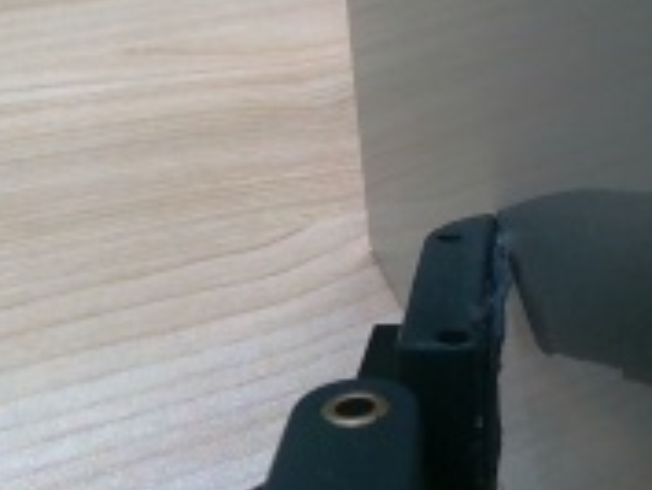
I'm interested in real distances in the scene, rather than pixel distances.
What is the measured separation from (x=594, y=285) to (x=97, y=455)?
0.364 feet

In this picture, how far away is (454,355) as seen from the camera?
79 millimetres

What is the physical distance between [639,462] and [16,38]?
0.24 meters

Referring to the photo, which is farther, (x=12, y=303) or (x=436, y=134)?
(x=12, y=303)

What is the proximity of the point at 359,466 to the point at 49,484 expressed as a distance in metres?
0.11

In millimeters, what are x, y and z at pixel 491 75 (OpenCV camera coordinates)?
(21, -21, 98)

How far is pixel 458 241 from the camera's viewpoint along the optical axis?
10.4 cm

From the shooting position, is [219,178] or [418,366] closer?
[418,366]

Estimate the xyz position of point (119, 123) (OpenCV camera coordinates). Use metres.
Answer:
(-0.054, -0.033, 0.236)

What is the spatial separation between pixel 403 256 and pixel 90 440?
69 mm

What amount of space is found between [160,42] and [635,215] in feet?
0.71

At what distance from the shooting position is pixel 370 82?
0.551ft

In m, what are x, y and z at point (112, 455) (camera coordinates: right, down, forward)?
(-0.038, 0.039, 0.161)

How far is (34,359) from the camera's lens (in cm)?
17.9

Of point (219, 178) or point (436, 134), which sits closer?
point (436, 134)

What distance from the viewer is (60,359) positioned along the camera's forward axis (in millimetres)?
179

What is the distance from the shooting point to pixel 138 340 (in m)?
0.18

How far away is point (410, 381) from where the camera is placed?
8.0cm

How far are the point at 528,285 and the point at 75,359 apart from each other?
11.0 cm

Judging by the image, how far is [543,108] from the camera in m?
0.09

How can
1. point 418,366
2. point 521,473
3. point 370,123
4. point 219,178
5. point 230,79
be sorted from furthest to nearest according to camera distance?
point 230,79 > point 219,178 > point 370,123 > point 521,473 > point 418,366

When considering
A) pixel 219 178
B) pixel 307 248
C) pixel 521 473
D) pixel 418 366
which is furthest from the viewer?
pixel 219 178

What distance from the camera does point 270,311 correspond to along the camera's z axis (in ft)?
0.60
